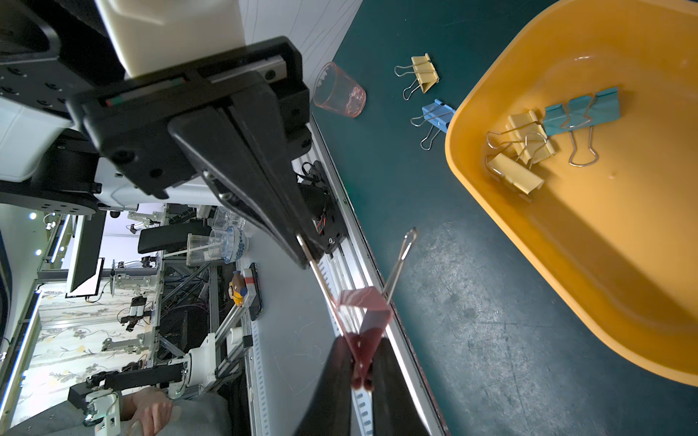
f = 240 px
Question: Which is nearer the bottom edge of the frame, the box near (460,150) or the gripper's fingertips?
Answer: The gripper's fingertips are nearer the bottom of the frame than the box near (460,150).

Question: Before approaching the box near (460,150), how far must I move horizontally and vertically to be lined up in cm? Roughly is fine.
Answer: Adjust 11 cm right and 3 cm up.

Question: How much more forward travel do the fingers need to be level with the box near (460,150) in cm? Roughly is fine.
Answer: It's 20 cm.

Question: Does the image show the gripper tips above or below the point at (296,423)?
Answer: The gripper tips appear above the point at (296,423) in the image.

